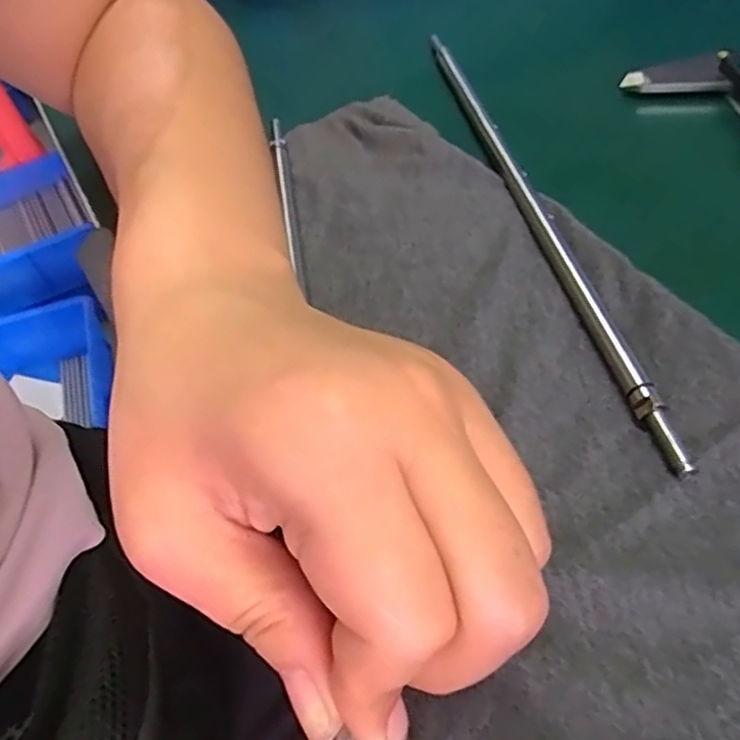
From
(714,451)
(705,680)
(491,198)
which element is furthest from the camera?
(491,198)

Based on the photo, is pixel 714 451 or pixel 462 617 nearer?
pixel 462 617

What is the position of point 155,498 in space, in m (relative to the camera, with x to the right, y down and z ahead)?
(-0.043, 0.026, 0.133)

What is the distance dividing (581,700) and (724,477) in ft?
0.225

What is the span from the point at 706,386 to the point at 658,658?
0.248 feet

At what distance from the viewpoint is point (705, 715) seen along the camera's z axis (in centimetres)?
13.4

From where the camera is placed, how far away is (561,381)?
0.637 feet

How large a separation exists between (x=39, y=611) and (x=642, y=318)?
261 mm

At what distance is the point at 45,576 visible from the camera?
286 millimetres

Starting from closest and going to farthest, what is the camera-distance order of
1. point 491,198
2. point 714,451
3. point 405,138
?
point 714,451
point 491,198
point 405,138

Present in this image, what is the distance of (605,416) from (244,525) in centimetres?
10.5

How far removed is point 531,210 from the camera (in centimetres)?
24.4

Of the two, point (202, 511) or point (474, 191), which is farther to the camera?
point (474, 191)

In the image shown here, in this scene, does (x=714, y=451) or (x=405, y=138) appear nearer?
(x=714, y=451)

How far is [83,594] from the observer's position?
286 millimetres

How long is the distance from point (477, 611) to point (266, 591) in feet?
0.144

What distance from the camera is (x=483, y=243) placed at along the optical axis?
0.778 ft

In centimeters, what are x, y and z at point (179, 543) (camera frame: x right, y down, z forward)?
(-3.8, 3.4, 13.2)

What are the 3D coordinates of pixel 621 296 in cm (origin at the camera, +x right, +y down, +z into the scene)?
(7.9, -2.3, 20.9)

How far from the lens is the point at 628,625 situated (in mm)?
147

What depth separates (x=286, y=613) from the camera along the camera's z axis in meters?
0.134

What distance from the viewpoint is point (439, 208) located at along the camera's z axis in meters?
0.251
